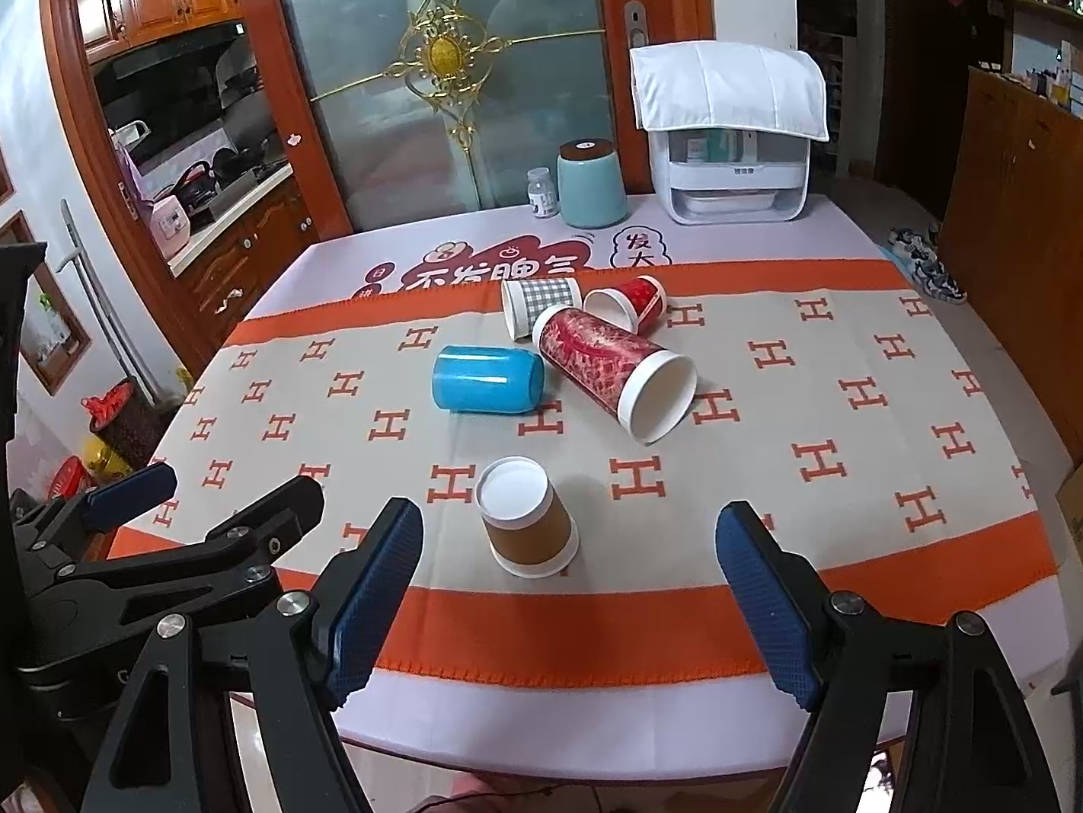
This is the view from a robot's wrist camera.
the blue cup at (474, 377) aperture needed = 7 cm
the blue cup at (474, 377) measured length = 12 cm
